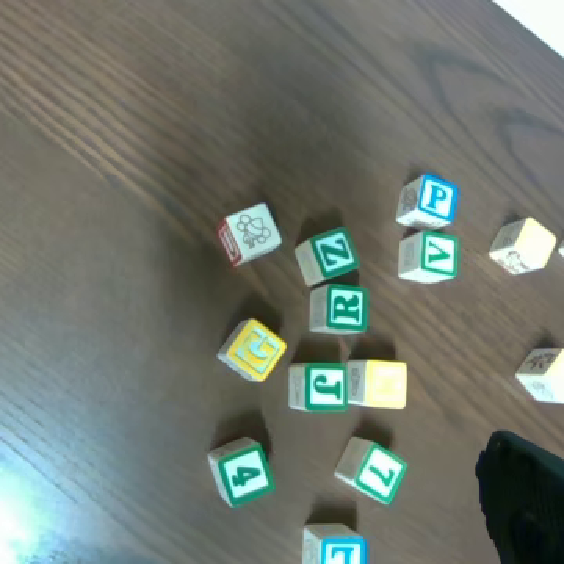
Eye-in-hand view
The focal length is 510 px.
(1) left or right to line up w/ the blue-edged cube located at (430, 196)?
Solution: right
(2) left or right to line up w/ the block located at (251, 351)?
Solution: right
(3) left or right to line up w/ the small cube located at (524, 245)?
Solution: right
(4) How far to go forward till I'm level with the block located at (251, 351)? No need to be exact. Don't use digits.
Solution: twenty centimetres
